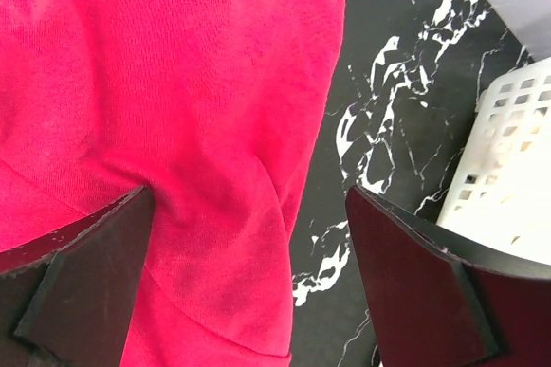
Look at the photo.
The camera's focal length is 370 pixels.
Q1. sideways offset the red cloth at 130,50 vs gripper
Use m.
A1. Roughly 0.042 m to the left for the red cloth at 130,50.

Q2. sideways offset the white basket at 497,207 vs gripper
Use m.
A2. Roughly 0.135 m to the right for the white basket at 497,207.

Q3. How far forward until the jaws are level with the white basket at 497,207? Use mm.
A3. Still 21 mm.

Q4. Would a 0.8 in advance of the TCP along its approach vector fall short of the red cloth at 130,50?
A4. yes

